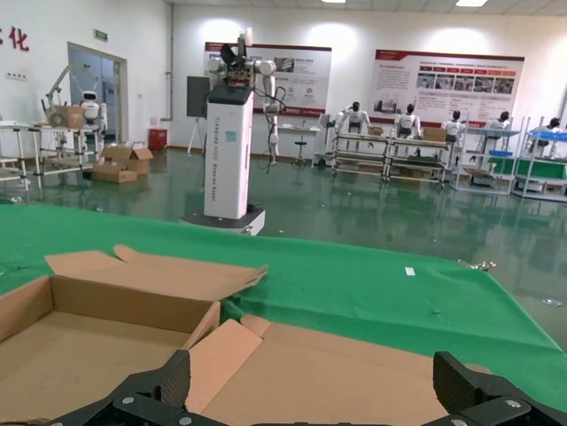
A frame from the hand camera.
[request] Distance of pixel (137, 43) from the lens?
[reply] about 6120 millimetres
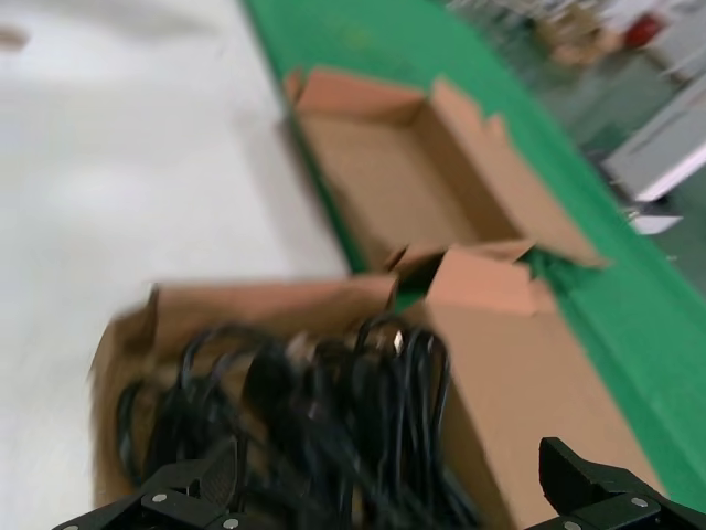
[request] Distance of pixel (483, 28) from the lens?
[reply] about 3941 millimetres
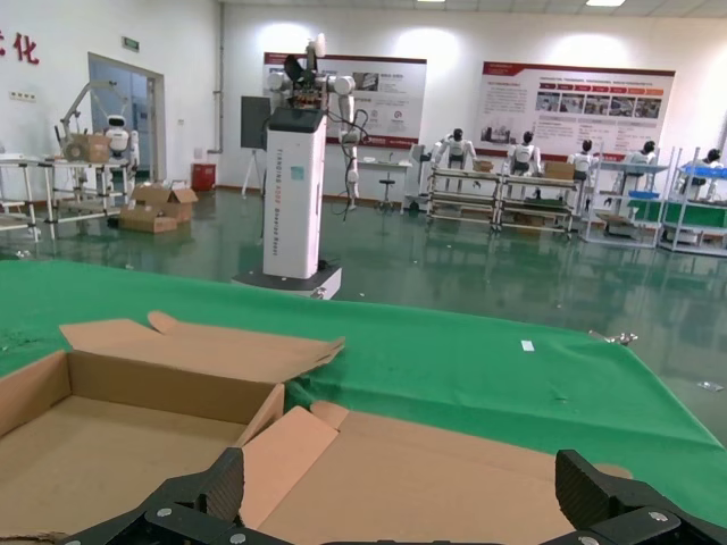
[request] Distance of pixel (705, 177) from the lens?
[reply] about 5035 millimetres
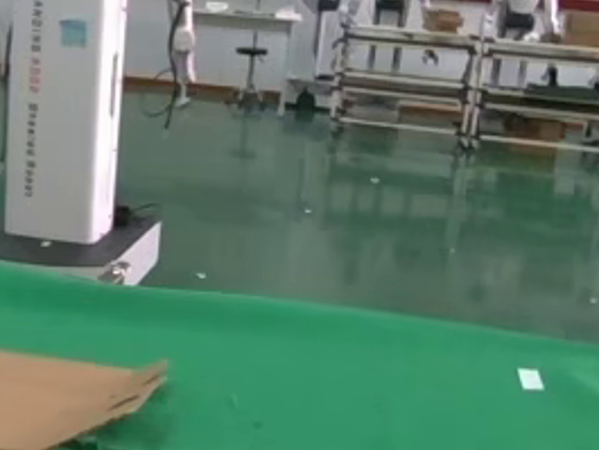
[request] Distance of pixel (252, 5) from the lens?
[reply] about 6524 millimetres
